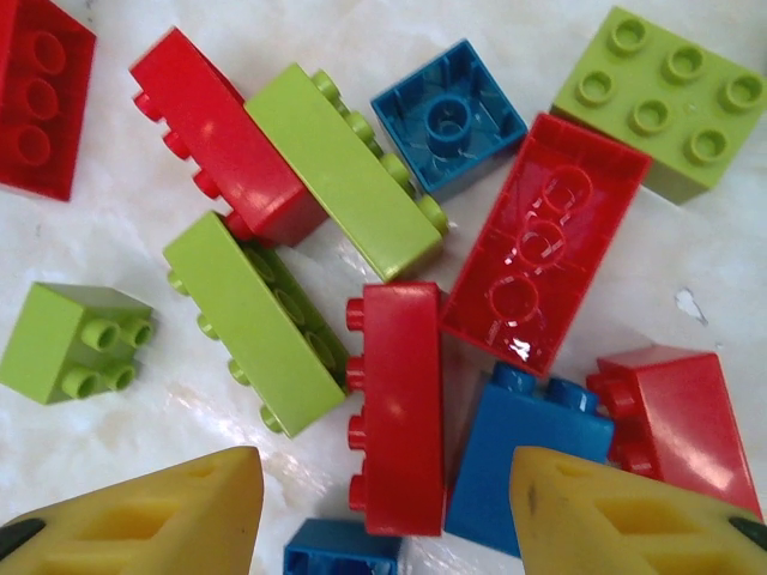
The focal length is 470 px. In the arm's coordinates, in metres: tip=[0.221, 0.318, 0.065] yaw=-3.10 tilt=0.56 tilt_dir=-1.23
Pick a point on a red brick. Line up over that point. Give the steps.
Red brick: at (402, 409)
Going straight down, the gripper lands at: (404, 440)
Offset right in the picture: about -0.001 m
Offset up in the picture: about 0.008 m
Picture right, in the arm's axes = (cos(yaw), sin(yaw)) = (cos(-3.10), sin(-3.10)) = (-0.999, -0.042)
Picture up, in the arm's axes = (-sin(yaw), cos(yaw)) = (0.042, -0.999)
Move = offset right * picture right + offset up * picture up = -0.001 * (-0.999, -0.042) + 0.008 * (0.042, -0.999) = (0.001, -0.008) m
Target = tip + move = (0.221, 0.318) + (0.001, -0.008) = (0.222, 0.310) m
Length of the move = sqrt(0.001^2 + (-0.008)^2) = 0.008 m
Lined up before moving (within 0.02 m)? 0.008 < 0.02, so yes
